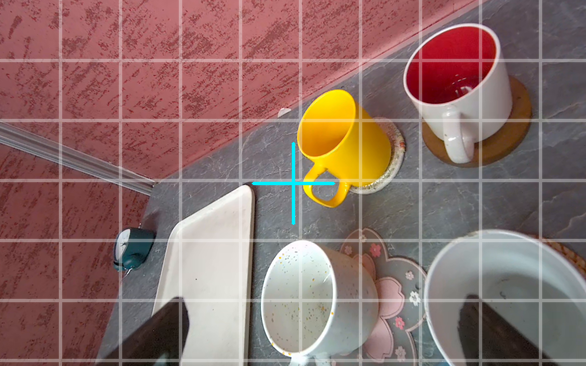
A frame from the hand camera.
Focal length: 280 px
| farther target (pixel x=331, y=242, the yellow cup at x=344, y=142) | Pixel x=331, y=242 |
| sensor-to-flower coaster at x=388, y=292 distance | 29.7 centimeters |
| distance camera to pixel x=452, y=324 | 17.7 centimeters |
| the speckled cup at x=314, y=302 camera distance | 33.8 centimeters |
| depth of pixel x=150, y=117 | 64.9 centimeters |
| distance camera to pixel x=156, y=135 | 71.0 centimeters |
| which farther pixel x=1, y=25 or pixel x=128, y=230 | Pixel x=128, y=230 |
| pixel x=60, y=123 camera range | 69.0 centimeters |
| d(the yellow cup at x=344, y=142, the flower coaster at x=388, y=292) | 15.6 centimeters |
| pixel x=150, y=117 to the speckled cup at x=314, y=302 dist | 53.7 centimeters |
